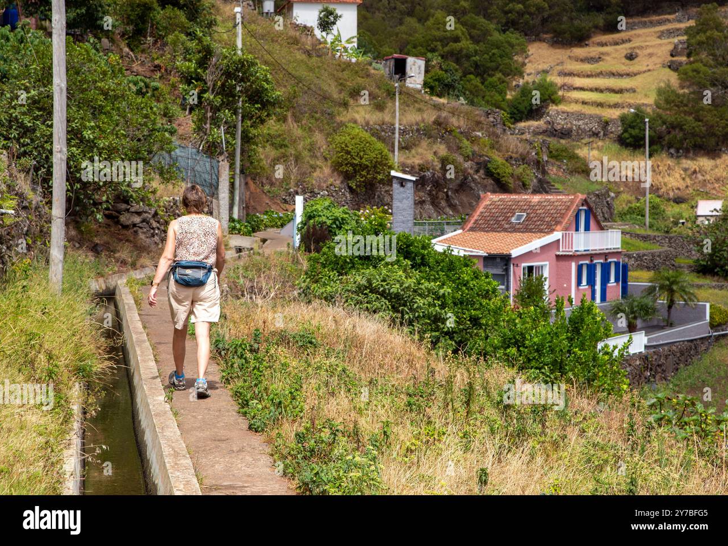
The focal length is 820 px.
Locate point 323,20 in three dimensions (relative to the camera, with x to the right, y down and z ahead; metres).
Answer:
(-3.04, -18.92, 61.47)

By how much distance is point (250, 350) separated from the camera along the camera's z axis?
32.3 feet

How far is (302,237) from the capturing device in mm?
21472

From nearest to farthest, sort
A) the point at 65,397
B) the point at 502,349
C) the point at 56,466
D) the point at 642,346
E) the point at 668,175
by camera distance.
the point at 56,466, the point at 65,397, the point at 502,349, the point at 642,346, the point at 668,175

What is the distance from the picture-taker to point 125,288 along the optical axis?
16.6 meters

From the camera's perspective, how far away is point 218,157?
32.0 meters

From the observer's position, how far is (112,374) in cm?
1046

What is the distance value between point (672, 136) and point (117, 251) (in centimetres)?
6594

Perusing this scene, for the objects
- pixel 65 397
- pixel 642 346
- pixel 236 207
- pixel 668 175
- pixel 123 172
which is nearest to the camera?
pixel 65 397

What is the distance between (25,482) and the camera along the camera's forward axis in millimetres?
5504

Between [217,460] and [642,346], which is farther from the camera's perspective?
[642,346]

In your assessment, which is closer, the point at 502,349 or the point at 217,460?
the point at 217,460

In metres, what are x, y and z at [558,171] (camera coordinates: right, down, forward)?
(15.44, -8.04, 64.91)

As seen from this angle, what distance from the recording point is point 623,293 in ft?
126

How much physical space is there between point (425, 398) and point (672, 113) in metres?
77.1

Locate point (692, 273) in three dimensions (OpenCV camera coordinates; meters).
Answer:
(18.49, 0.02, 46.09)

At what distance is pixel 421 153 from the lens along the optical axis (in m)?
50.3

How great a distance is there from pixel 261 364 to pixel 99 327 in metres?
5.14

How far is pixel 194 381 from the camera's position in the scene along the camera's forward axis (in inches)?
352

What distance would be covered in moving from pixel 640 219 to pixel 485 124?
13146mm

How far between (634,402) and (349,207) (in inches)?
1291

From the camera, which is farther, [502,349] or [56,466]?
[502,349]

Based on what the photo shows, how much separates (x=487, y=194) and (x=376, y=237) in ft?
66.1
